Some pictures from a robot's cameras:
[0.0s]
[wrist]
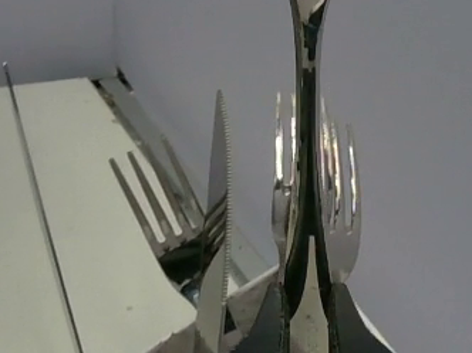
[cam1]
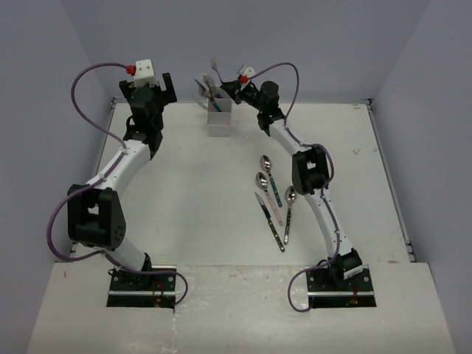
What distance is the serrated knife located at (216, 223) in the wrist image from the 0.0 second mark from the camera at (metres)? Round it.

0.22 m

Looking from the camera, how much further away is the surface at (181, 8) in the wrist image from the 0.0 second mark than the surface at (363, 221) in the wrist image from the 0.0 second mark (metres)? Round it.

0.17 m

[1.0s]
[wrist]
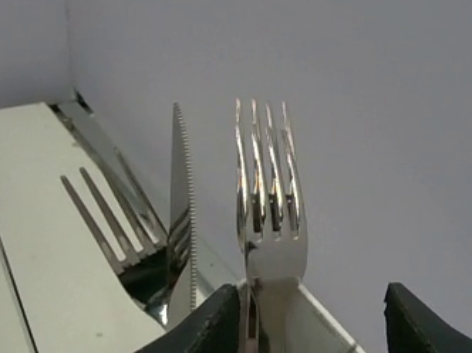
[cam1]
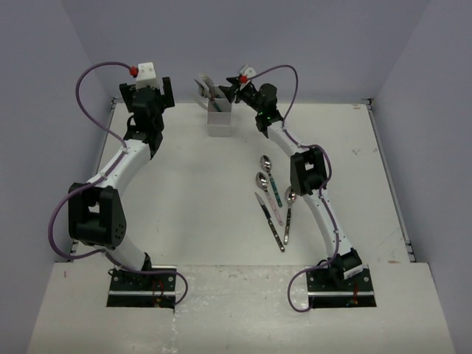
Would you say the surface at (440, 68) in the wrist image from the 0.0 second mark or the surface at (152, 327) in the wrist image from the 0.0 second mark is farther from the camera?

The surface at (152, 327) in the wrist image from the 0.0 second mark

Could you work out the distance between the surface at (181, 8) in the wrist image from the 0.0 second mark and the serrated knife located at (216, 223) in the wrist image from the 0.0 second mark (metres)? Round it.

0.32 m

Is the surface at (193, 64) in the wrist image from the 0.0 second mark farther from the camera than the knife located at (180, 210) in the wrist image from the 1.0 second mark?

Yep

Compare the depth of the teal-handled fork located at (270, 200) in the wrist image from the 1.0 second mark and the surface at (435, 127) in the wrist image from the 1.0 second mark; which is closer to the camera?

The teal-handled fork located at (270, 200) in the wrist image from the 1.0 second mark

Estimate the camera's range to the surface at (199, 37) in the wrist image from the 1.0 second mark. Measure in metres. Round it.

0.41 m

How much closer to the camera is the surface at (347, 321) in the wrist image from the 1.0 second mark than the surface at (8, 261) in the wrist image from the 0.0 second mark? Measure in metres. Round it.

0.06 m

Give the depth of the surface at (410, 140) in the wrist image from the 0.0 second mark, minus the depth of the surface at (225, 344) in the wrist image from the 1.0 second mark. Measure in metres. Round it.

0.16 m

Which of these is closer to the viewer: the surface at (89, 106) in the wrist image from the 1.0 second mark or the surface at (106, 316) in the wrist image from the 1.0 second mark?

The surface at (106, 316) in the wrist image from the 1.0 second mark

